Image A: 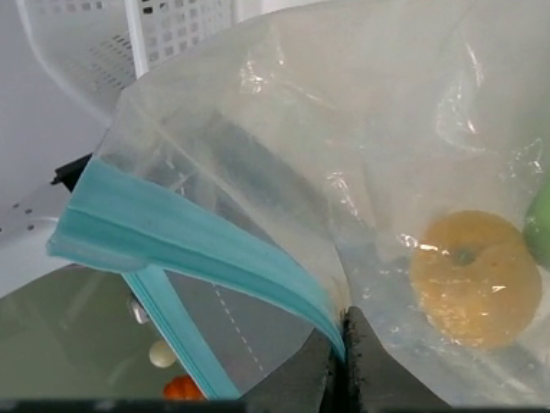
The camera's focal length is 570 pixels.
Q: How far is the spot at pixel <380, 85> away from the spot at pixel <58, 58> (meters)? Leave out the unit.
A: 0.454
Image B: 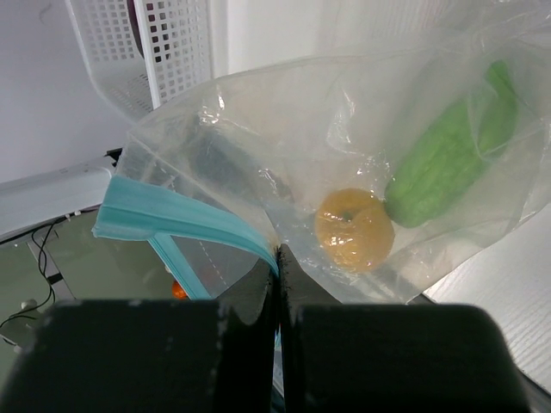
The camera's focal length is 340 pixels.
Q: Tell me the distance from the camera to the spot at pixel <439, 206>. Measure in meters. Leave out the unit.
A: 0.271
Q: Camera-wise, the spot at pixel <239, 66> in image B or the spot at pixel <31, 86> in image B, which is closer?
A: spot at pixel <239, 66> in image B
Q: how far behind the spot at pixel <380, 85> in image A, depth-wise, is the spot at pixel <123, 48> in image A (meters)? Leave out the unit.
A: 0.348
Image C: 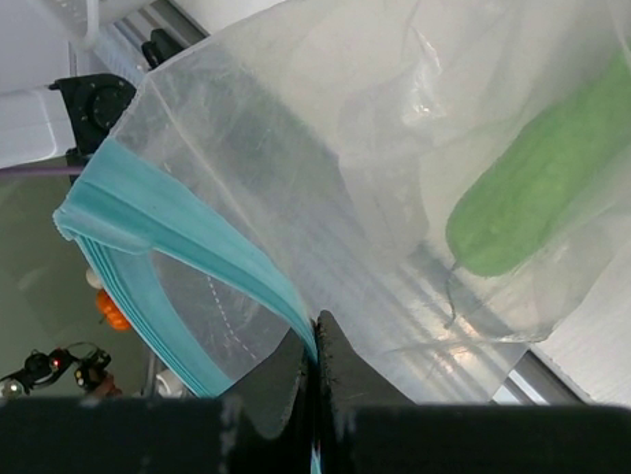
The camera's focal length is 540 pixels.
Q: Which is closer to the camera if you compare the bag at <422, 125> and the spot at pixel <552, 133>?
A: spot at pixel <552, 133>
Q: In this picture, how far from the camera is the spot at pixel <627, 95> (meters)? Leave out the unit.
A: 0.288
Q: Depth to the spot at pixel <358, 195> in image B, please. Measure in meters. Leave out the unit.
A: 0.294
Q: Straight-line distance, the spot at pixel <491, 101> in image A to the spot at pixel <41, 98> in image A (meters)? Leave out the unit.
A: 0.638
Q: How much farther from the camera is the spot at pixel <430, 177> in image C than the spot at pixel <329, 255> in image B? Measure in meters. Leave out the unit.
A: 0.103
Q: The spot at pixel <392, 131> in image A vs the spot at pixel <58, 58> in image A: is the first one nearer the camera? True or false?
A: True.
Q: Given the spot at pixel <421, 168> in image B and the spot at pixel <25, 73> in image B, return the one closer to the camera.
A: spot at pixel <421, 168> in image B
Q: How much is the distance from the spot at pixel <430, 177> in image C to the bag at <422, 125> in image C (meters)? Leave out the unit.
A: 0.037
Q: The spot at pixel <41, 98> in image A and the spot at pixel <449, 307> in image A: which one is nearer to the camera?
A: spot at pixel <449, 307> in image A
